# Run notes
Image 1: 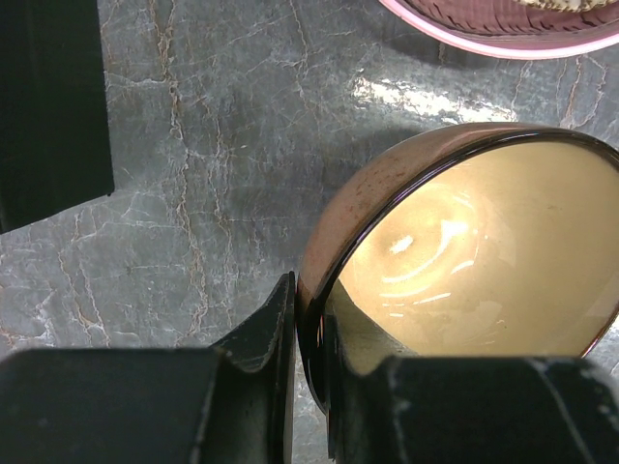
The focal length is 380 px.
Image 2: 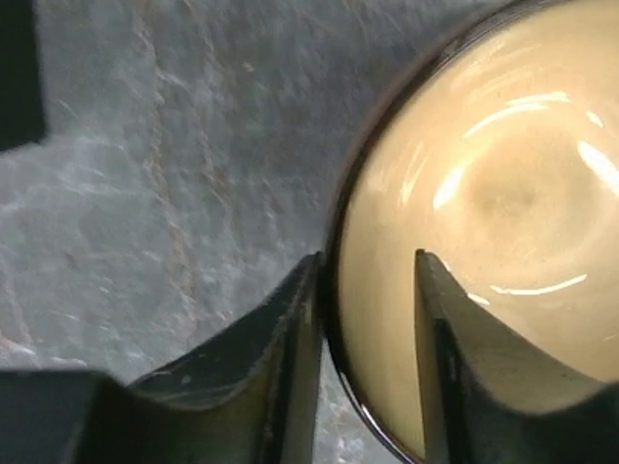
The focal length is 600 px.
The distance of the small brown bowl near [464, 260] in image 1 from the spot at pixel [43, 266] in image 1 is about 22 cm.
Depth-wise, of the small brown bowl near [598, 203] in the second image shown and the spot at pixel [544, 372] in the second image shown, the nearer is the spot at pixel [544, 372] in the second image shown.
